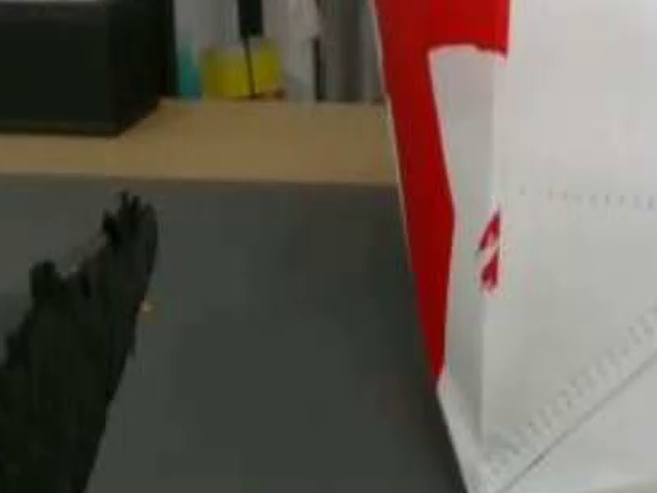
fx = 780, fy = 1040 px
<question>Give me the depth of the spot at (489, 103). In centimeters, please. Use a full sentence.</question>
<answer>Measured from the camera, the spot at (489, 103) is 26.5 centimeters away.</answer>
<question>Give me the depth of the spot at (26, 404). In centimeters, please. Use a full sentence.</question>
<answer>Measured from the camera, the spot at (26, 404) is 9.2 centimeters away.</answer>
<question>Give me the depth of the spot at (31, 95). In centimeters, please. Use a full sentence.</question>
<answer>Measured from the camera, the spot at (31, 95) is 77.2 centimeters away.</answer>
<question>Give me the depth of the spot at (112, 47). In centimeters, please. Use a full sentence.</question>
<answer>Measured from the camera, the spot at (112, 47) is 75.5 centimeters away.</answer>
